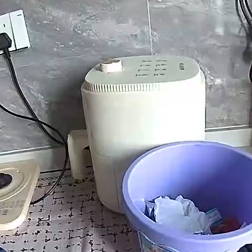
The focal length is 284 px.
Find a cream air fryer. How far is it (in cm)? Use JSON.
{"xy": [145, 122], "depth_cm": 41.1}
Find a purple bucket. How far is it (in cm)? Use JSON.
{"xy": [195, 224], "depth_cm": 37.0}
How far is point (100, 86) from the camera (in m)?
0.401
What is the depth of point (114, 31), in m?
0.546
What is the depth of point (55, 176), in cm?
66.5
